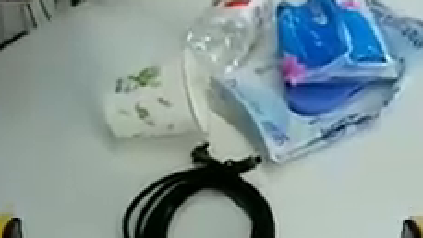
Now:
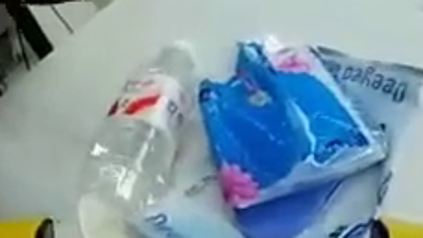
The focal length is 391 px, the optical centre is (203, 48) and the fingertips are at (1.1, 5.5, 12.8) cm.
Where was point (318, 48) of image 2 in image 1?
out of view
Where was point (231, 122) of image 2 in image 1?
[297, 29]
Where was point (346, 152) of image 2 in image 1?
[371, 62]
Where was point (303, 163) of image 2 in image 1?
[341, 57]
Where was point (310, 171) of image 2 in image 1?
[343, 67]
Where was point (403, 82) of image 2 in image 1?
out of view
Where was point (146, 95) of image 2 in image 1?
out of view
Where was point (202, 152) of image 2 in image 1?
[271, 48]
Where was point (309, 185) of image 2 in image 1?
[341, 80]
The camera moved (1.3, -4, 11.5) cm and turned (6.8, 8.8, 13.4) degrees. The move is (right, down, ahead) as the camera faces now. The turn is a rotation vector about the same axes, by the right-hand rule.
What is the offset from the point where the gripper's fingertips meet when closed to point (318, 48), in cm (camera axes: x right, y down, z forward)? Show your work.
Same point in image 1: out of view, so can't triangulate
Depth by eye ≈ 32.4 cm
Right of the camera ≈ 9.9 cm
Down from the camera ≈ 0.0 cm
From the fingertips = (right, down, depth) - fingertips = (9.9, 0.0, 32.4) - (1.1, 5.5, 12.8) = (8.8, -5.5, 19.6) cm
Between the fingers? no
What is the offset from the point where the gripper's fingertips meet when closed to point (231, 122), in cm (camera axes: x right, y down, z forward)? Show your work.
Same point in image 1: (297, 29)
Lens distortion: small
Without the rotation = (297, 29) rotated by (-6.8, -8.8, -13.4) degrees = (234, 61)
Disparity in y = 61 - 122 = -61 px
Pixels from centre = 61 - 48 = 13 px
Depth = (focal length × move down - pixels from centre × move ahead) / disparity = (391 × (-4) - 13 × 11.5) / (-61) = (-1564 - 149.5) / (-61) = -1713.5 / (-61) = 28.1 cm
Right of the camera = (x - centre x) × depth / focal length = (231 - 203) × 28.1 / 391 = 2.0 cm
Down from the camera = (y - centre y) × depth / focal length = (122 - 48) × 28.1 / 391 = 5.3 cm
From the fingertips = (right, down, depth) - fingertips = (2.0, 5.3, 28.1) - (1.1, 5.5, 12.8) = (0.9, -0.2, 15.3) cm
Between the fingers? no
